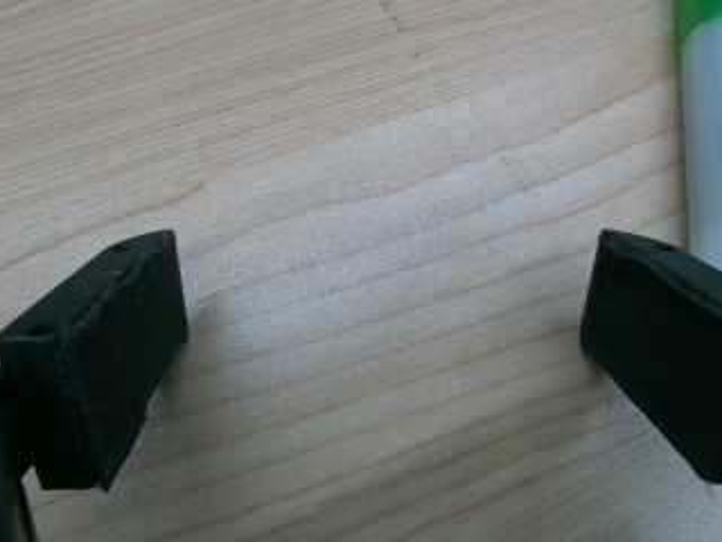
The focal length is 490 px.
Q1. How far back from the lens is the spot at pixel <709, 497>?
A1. 91 mm

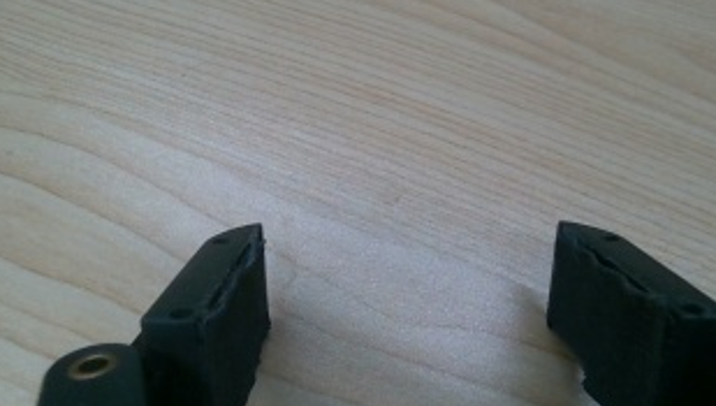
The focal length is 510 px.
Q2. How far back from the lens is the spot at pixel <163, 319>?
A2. 62 mm

